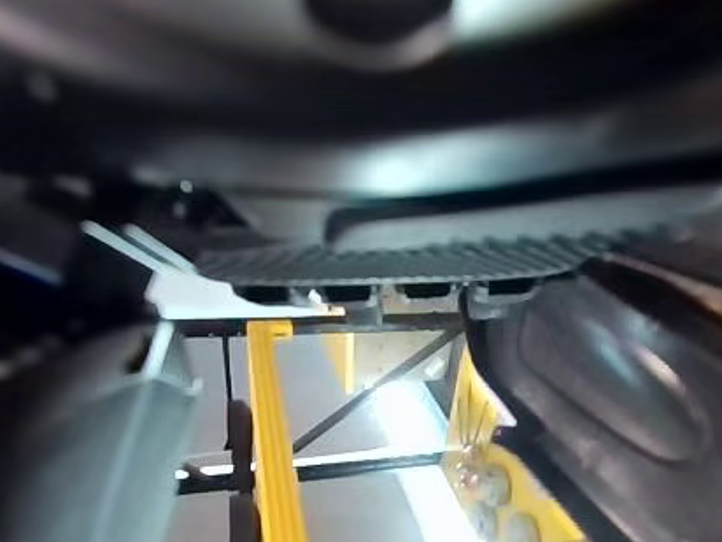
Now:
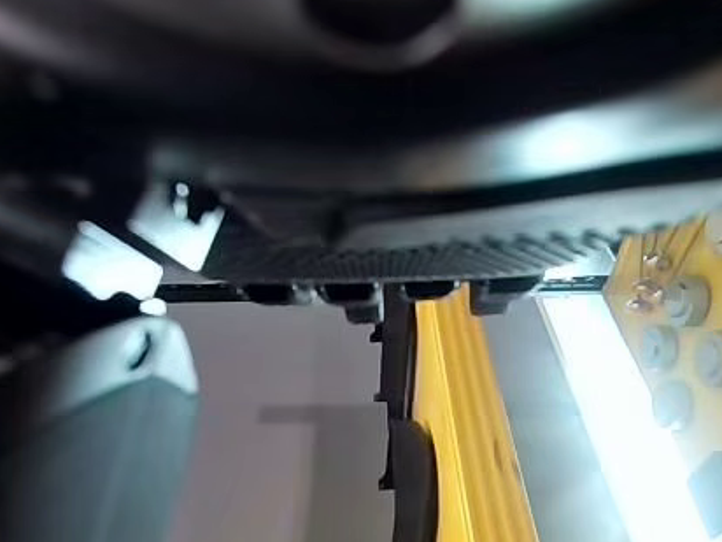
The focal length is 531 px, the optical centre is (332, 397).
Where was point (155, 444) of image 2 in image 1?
on the gripper
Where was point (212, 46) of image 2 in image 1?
on the gripper
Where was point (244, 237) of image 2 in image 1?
on the gripper
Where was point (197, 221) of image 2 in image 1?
on the gripper
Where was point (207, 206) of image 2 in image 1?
on the gripper
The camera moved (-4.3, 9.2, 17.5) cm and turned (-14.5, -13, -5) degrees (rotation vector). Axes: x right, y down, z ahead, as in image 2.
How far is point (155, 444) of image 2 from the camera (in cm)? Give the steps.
In image 1: it moves with the camera, so can't triangulate
Depth ≈ 5.6 cm
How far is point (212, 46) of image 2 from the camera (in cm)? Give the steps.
In image 1: it moves with the camera, so can't triangulate
Depth ≈ 4.4 cm
